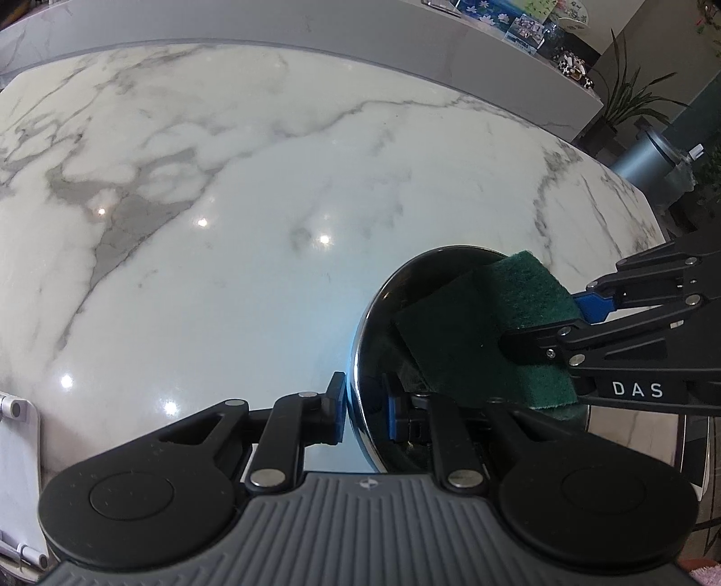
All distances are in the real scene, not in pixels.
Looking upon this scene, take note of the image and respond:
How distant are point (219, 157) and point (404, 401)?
22.8cm

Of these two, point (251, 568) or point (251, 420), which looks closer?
point (251, 568)

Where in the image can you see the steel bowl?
(361, 360)

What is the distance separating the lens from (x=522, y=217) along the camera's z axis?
302 mm

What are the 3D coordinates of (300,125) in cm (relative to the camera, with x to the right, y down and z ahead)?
(-5.9, -15.5, 26.6)

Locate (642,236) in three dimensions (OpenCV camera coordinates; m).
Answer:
(0.449, -0.104, 0.405)

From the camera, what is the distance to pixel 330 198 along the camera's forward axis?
241 mm

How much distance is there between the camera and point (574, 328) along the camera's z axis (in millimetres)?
131

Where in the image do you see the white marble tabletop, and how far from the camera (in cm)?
(225, 226), 20.7 cm

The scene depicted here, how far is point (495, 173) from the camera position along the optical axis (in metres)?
0.32

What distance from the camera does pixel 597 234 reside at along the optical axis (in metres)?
0.34

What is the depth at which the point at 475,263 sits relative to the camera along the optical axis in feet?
0.56

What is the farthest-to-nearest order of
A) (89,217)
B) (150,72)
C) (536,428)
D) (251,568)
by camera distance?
(150,72)
(89,217)
(536,428)
(251,568)

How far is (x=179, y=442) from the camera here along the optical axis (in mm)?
73

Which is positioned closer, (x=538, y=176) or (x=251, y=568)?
(x=251, y=568)

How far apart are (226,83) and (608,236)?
48.8 centimetres

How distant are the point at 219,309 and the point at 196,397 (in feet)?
0.17

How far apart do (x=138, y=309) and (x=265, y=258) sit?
0.291ft

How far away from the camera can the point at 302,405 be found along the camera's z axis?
0.341 ft
